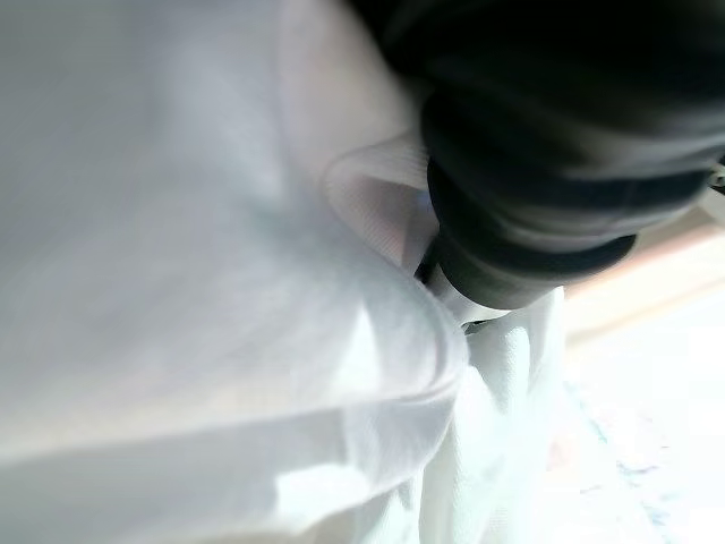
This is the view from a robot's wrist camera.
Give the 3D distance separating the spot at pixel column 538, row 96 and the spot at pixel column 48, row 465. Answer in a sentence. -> The direct distance between the spot at pixel column 538, row 96 and the spot at pixel column 48, row 465 works out to 13.5 centimetres.
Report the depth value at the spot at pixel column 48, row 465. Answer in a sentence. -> From where the picture was taken, the spot at pixel column 48, row 465 is about 8.1 centimetres away.
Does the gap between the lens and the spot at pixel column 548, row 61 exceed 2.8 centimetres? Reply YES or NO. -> YES.
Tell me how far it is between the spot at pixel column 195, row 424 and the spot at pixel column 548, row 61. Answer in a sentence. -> As the crow flies, the spot at pixel column 195, row 424 to the spot at pixel column 548, row 61 is 11.2 centimetres.
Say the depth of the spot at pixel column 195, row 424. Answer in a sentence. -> As far as I can tell, the spot at pixel column 195, row 424 is 9.3 centimetres from the camera.
